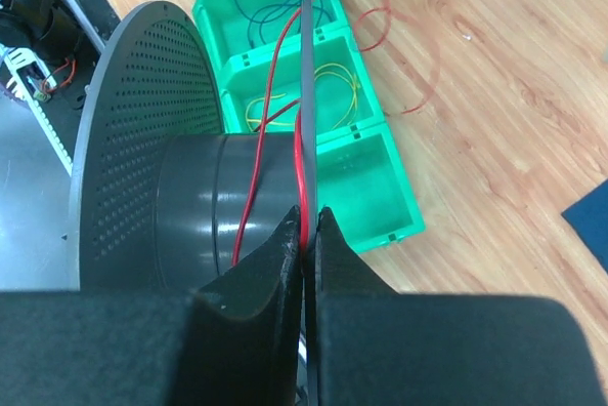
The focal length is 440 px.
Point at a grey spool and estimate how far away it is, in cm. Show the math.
Position in the image: (160, 174)
Opposite edges: (77, 139), (252, 163)
Size in the image = √((252 - 77)² + (163 - 139)²) = 177 px
True size ≈ 6.3 cm
Depth = focal length · true size / size in the image = 440 · 6.3 / 177 = 15.7 cm
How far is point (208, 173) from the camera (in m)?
0.171
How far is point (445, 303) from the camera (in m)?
0.033
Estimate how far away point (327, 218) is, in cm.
12.8
